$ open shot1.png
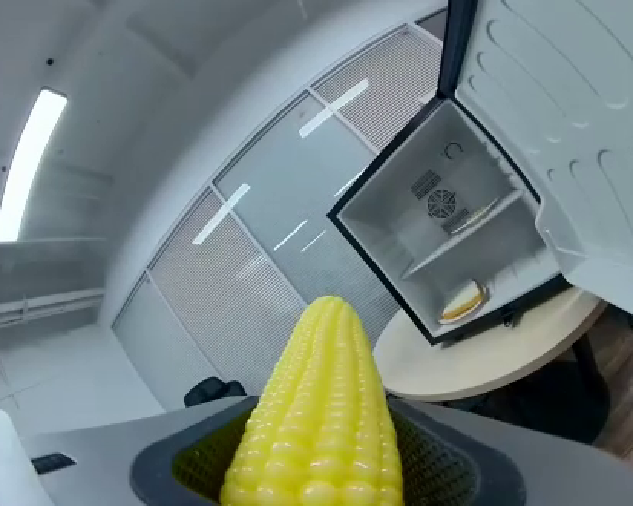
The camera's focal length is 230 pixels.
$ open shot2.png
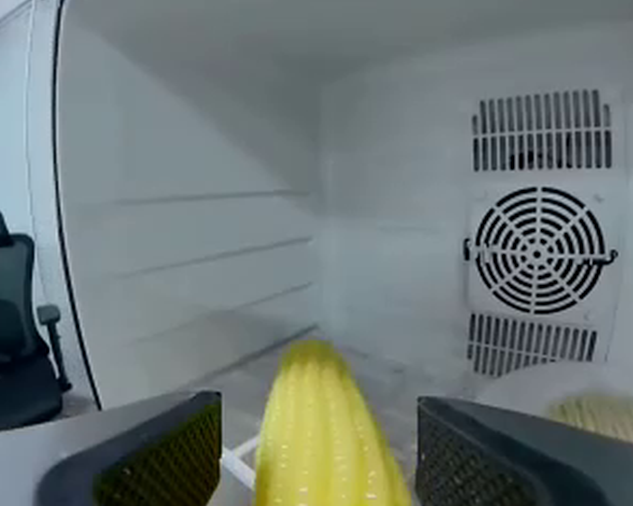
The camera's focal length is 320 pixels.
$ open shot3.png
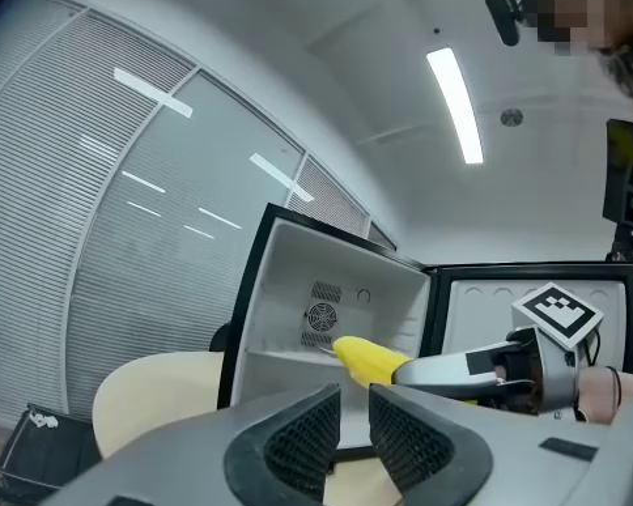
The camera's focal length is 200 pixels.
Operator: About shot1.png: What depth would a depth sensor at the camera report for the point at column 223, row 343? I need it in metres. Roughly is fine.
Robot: 1.8 metres, roughly.
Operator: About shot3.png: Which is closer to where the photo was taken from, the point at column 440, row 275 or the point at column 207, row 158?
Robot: The point at column 440, row 275, I think.
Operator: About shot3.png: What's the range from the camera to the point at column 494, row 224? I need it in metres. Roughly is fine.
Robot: It's roughly 2.0 metres from the lens.
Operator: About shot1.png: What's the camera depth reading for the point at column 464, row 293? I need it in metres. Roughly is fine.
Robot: It's about 0.5 metres away.
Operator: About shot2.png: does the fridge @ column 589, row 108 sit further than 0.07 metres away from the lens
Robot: Yes.
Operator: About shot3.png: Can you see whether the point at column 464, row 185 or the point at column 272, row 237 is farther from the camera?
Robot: My answer is the point at column 464, row 185.
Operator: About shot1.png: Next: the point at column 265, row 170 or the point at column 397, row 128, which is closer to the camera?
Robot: The point at column 397, row 128, it seems.
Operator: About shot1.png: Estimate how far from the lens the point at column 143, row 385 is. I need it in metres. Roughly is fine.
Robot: 2.1 metres or so.
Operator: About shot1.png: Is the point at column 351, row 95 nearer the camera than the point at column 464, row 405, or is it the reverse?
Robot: The point at column 464, row 405 is closer.
